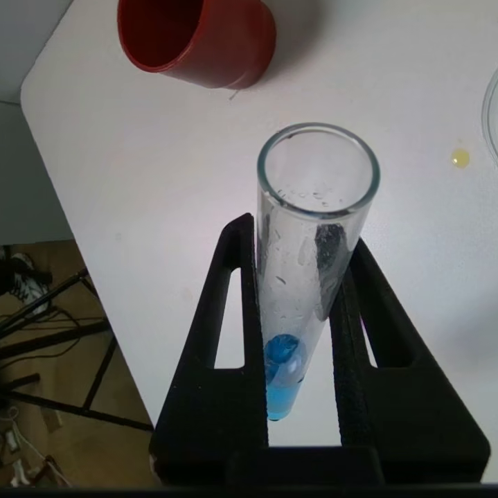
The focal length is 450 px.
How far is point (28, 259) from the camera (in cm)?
199.2
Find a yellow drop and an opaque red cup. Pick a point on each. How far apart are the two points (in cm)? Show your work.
Yellow drop: pixel (459, 158), depth ≈ 27.5 cm
Opaque red cup: pixel (195, 37), depth ≈ 27.0 cm
Gap in the image plane ≈ 17.8 cm
Depth gap = 27.5 - 27.0 = 0.5 cm
Total distance = √(gap in the image plane² + depth gap²) = √(17.8² + 0.5²) = 17.8 cm
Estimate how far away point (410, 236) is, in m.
0.295
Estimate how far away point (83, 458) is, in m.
1.899
